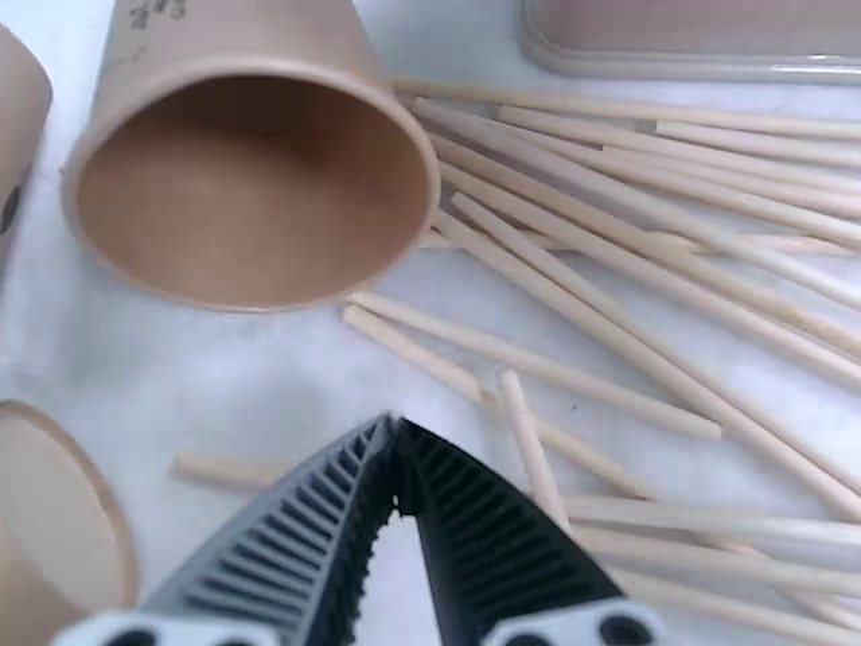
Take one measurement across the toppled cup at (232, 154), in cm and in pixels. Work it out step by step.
Real size ~ 6.1 cm
Endpoints: (71, 154), (435, 154)
Size in the image = 435 - 71 = 364 px
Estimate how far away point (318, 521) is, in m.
0.099
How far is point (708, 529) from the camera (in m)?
0.137
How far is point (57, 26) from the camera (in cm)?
17.5
